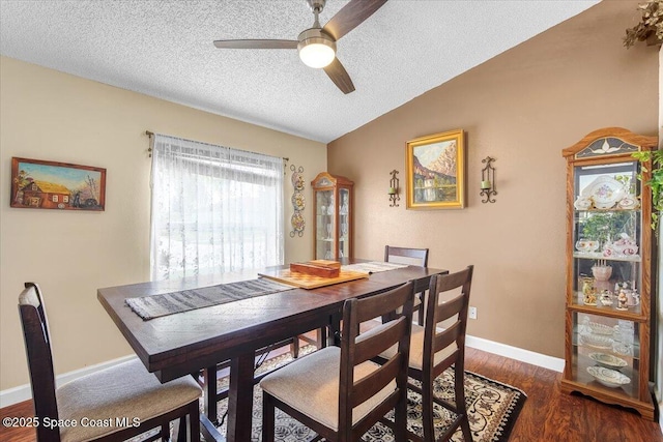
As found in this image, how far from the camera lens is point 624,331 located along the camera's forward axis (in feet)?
6.83

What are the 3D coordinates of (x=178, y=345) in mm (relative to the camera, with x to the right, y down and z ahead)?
(-441, 358, 868)

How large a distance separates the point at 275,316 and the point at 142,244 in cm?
210

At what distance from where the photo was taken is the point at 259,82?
8.91 ft

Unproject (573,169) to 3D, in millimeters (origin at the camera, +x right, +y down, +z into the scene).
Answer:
(1757, -376, 2186)

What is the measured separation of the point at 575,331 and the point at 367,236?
86.6 inches

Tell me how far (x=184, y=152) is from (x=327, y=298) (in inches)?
89.3

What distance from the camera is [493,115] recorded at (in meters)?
2.84

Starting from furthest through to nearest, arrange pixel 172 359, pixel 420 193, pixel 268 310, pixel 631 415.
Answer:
1. pixel 420 193
2. pixel 631 415
3. pixel 268 310
4. pixel 172 359

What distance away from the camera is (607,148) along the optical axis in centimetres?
206

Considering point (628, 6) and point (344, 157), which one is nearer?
point (628, 6)

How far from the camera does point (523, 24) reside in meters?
2.45

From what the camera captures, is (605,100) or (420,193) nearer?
(605,100)

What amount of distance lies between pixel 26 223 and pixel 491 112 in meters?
3.86

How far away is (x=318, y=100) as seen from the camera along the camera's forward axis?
10.4 ft

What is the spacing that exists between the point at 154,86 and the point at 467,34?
2.65 metres

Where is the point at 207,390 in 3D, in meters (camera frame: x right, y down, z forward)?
(-0.73, 1.00, 1.76)

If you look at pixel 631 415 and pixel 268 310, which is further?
pixel 631 415

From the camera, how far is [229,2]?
1.87 meters

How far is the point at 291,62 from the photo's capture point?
2.52 meters

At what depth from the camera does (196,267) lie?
291 centimetres

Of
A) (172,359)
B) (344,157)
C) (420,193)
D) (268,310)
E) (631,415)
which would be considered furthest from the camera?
(344,157)

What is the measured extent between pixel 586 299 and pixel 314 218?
9.51 feet
